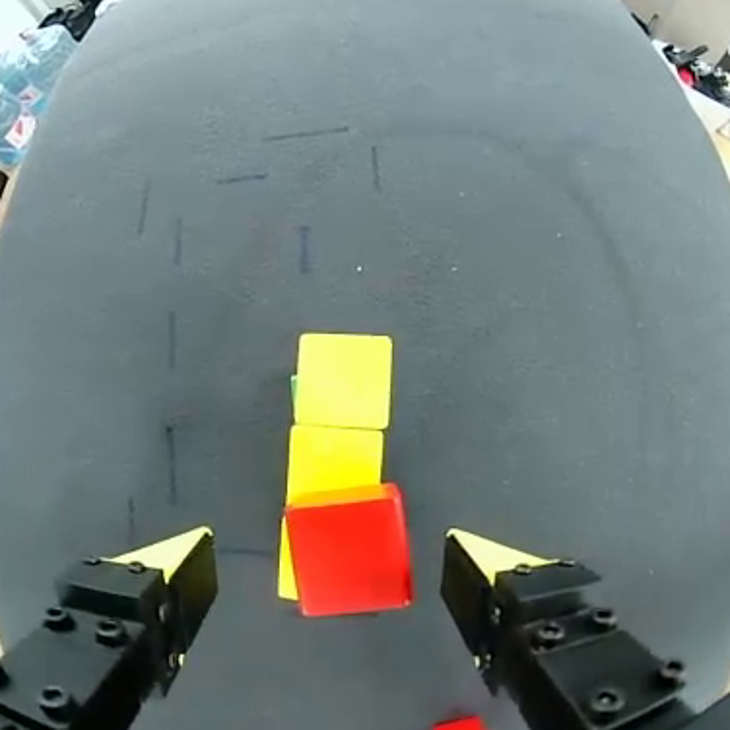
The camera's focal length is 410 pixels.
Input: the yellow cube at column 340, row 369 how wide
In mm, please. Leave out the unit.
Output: 30
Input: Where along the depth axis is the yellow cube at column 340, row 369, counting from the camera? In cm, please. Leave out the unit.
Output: 13.3
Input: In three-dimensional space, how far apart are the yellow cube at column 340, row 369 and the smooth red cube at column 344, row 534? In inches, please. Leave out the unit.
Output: 2.1
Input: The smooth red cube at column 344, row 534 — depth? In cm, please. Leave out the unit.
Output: 10.8
